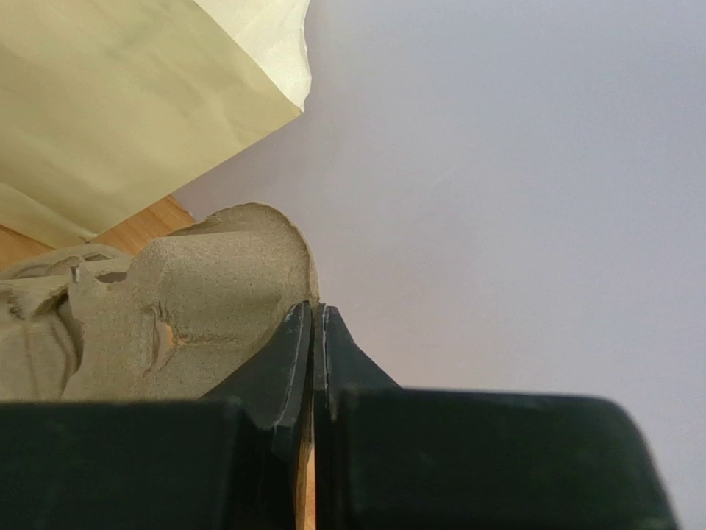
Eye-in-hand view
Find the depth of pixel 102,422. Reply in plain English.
The camera sees pixel 102,422 at a depth of 3.2 cm.

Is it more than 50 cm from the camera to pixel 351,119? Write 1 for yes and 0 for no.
0

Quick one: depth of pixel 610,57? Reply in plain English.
Pixel 610,57 appears at a camera distance of 26.4 cm.

